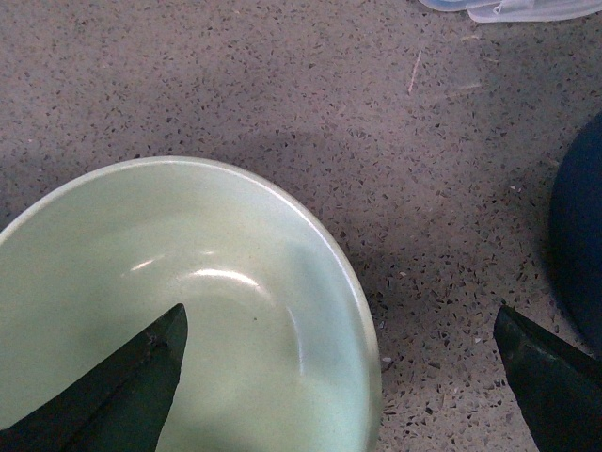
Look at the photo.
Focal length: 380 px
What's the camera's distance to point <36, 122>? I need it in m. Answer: Roughly 0.195 meters
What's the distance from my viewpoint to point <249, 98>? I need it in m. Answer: Roughly 0.187 meters
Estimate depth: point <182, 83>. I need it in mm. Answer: Roughly 193 millimeters
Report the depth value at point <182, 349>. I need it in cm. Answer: Roughly 9.8 centimeters
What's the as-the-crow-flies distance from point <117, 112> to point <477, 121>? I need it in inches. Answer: Roughly 7.0 inches
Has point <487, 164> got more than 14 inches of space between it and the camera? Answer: No
